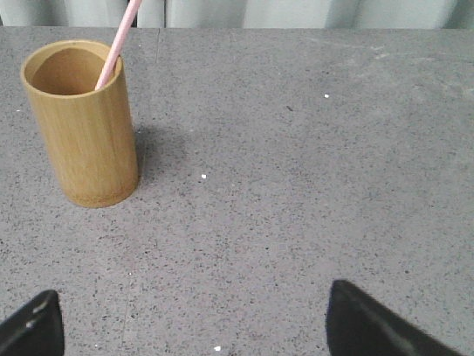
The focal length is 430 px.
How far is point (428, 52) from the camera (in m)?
0.593
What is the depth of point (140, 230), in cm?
39.0
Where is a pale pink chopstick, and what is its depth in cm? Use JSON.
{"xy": [117, 45], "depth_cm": 33.6}
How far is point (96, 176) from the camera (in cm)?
37.3
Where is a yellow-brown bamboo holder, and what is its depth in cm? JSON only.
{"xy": [83, 122], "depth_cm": 32.6}
